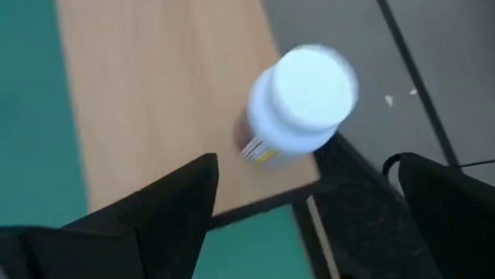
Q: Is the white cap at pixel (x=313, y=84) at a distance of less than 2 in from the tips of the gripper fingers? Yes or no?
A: no
